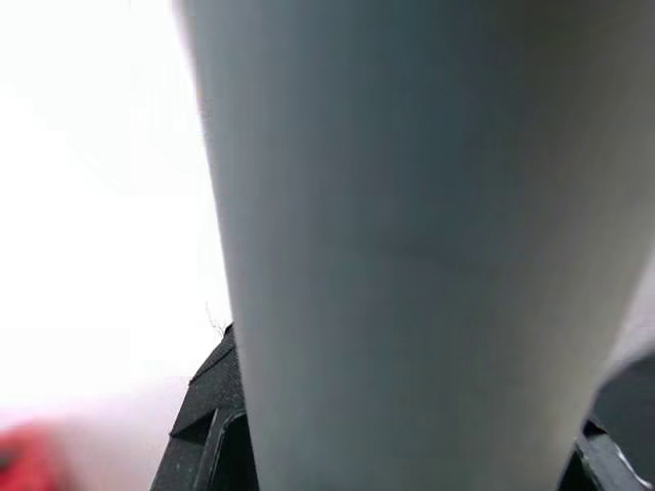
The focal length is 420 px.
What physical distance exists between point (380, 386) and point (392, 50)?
0.041m

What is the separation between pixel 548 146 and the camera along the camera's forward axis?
0.048 meters

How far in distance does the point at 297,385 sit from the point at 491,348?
28 mm

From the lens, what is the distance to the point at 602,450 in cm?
6.7

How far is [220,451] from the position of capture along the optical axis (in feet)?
0.207

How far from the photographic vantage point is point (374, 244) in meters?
0.049

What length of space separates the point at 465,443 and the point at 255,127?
5.3cm

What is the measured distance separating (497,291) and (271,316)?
0.102 ft

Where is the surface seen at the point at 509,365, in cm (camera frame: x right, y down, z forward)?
(2.5, 1.7, 5.6)

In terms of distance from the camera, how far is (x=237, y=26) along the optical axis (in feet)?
0.142

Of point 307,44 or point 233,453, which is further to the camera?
point 233,453

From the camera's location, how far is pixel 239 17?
0.042m

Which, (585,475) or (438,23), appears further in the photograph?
(585,475)

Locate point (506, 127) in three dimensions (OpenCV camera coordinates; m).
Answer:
(0.019, -0.012, 0.045)

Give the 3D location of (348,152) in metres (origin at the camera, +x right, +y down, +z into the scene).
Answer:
(0.002, -0.010, 0.047)

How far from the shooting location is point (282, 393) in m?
0.063

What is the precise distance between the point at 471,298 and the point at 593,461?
0.042 m

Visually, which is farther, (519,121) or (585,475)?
(585,475)

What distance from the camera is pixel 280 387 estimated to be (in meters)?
0.063

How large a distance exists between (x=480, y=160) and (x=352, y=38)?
19mm

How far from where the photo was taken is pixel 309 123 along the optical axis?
47mm
